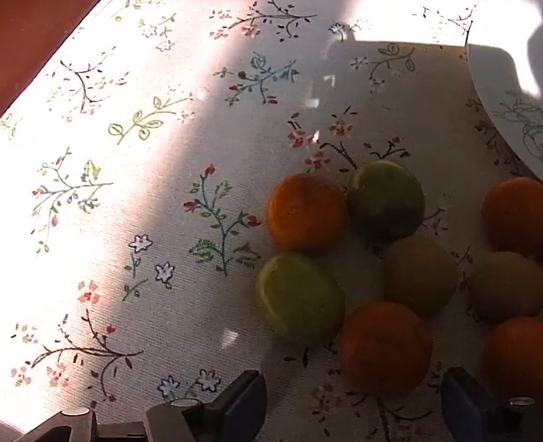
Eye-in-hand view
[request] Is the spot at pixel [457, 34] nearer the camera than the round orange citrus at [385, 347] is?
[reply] No.
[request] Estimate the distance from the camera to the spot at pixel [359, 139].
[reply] 22.1cm.
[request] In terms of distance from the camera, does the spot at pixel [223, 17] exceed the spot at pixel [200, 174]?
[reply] Yes.
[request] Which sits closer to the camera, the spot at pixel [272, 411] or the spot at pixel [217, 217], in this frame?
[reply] The spot at pixel [272, 411].
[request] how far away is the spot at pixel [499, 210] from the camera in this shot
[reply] 17.6cm.
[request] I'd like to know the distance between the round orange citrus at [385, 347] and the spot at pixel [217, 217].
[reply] 9.1cm.
